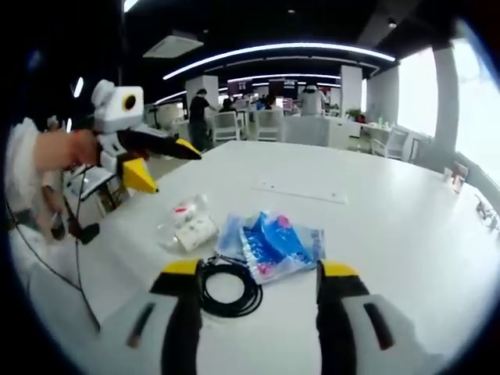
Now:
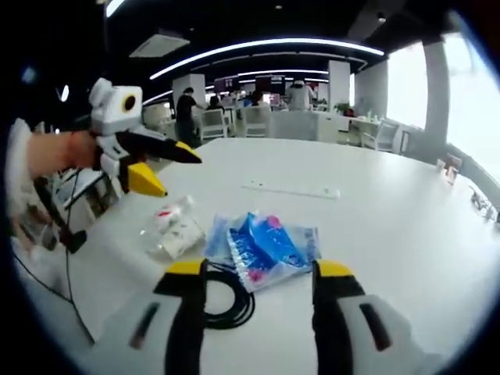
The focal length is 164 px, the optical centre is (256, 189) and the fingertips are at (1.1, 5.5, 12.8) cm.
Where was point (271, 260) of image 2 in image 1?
[280, 255]
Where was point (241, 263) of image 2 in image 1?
[251, 258]
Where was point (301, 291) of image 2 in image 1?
[306, 286]
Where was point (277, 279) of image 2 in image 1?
[285, 273]
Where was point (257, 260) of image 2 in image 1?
[267, 255]
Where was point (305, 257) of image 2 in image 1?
[310, 255]
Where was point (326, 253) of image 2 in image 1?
[331, 254]
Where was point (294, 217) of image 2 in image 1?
[302, 218]
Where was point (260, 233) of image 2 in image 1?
[271, 231]
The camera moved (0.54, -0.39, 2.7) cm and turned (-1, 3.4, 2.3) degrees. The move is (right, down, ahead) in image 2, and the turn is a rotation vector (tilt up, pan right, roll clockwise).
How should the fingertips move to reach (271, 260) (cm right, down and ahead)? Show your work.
In image 1: (280, 255)
Lens distortion: small
Without the rotation = (280, 255) rotated by (1, -3.4, -2.3) degrees = (273, 250)
Disparity in y = 250 - 260 = -10 px
Pixels from centre = 250 - 189 = 61 px
Depth = (focal length · move down - pixels from centre · move ahead) / disparity = (164 · (-0.39) - 61 · 2.7) / (-10) = (-63.96 - 164.7) / (-10) = -228.66 / (-10) = 22.9 cm
Right of the camera ≈ 2.2 cm
Down from the camera ≈ 10.6 cm
From the fingertips = (right, down, depth) - fingertips = (2.2, 10.6, 22.9) - (1.1, 5.5, 12.8) = (1.1, 5.1, 10.1) cm
Would the fingertips close on that exact spot? no
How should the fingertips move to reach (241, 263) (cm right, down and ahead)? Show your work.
In image 1: (251, 258)
Lens distortion: small
Without the rotation = (251, 258) rotated by (1, -3.4, -2.3) degrees = (244, 255)
Disparity in y = 255 - 263 = -8 px, too small to triangulate
Depth ≈ 25.8 cm
Right of the camera ≈ -2.7 cm
Down from the camera ≈ 12.6 cm
From the fingertips = (right, down, depth) - fingertips = (-2.7, 12.6, 25.8) - (1.1, 5.5, 12.8) = (-3.8, 7.1, 13.0) cm
Would the fingertips close on that exact spot? no
